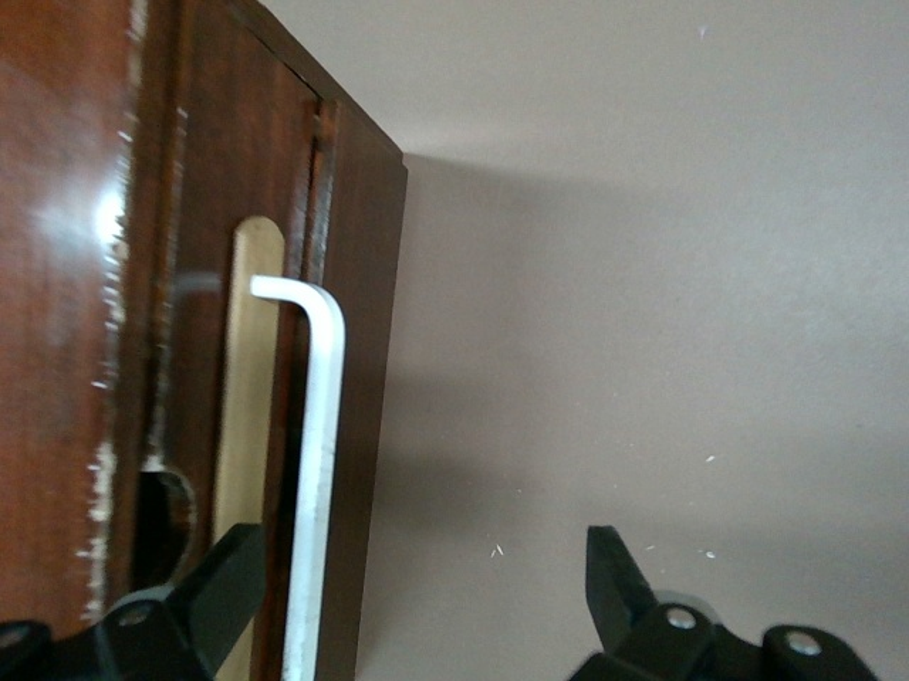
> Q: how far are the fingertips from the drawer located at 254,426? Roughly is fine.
0.08 m
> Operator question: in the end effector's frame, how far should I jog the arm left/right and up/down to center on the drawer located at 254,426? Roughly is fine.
left 0.06 m / up 0.03 m
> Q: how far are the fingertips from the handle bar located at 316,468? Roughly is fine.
0.05 m
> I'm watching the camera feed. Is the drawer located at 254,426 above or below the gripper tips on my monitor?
above
